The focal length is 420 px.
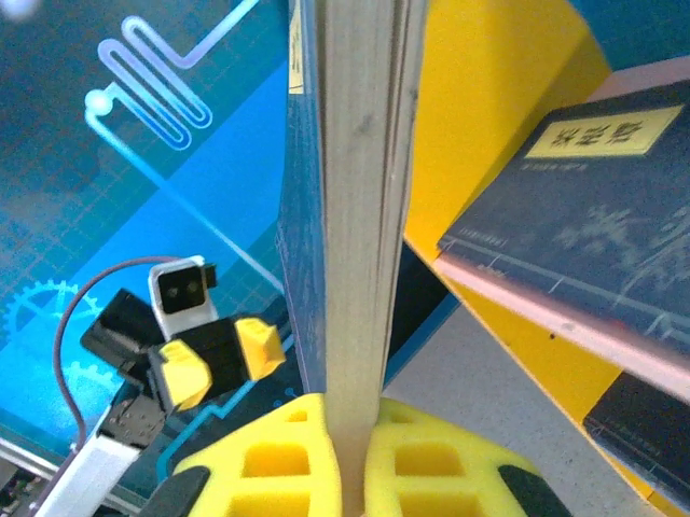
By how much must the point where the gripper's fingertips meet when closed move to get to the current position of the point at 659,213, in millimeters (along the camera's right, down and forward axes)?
(134, -56, 88)

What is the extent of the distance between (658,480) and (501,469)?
37.6 cm

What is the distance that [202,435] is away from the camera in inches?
34.21

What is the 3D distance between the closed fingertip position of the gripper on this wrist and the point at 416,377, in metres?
0.798

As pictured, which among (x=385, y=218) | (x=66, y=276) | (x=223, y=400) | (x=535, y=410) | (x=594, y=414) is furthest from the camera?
(x=223, y=400)

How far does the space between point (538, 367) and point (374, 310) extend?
351 mm

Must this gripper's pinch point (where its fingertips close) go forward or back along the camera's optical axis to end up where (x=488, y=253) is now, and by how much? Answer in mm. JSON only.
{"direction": "forward", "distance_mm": 158}

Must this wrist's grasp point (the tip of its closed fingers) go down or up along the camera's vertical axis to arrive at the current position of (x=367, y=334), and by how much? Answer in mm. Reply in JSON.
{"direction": "up", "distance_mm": 24}

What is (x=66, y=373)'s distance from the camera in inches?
30.11

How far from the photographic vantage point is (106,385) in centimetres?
79.1

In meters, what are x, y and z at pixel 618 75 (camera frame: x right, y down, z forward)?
(0.199, -0.137, 0.306)

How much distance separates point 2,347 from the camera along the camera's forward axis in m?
0.723

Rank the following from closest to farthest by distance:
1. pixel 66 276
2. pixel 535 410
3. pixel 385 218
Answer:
pixel 385 218
pixel 535 410
pixel 66 276

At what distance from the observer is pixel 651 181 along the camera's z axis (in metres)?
0.194

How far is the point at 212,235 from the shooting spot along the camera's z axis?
790 millimetres

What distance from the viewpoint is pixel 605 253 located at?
7.43 inches

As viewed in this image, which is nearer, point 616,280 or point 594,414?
point 616,280

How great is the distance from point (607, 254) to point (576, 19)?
204 millimetres

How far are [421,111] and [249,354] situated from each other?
25.0 centimetres

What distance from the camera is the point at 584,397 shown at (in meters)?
0.387

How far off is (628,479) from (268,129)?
73.1 centimetres

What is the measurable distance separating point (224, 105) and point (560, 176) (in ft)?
2.124

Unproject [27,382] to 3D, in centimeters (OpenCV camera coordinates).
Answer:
(-57.0, 21.5, 74.6)

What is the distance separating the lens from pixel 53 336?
743 millimetres

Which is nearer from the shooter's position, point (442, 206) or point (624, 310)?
point (624, 310)

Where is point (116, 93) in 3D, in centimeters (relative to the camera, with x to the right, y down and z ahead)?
(-38.1, -28.2, 69.4)

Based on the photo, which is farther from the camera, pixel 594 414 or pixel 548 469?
pixel 548 469
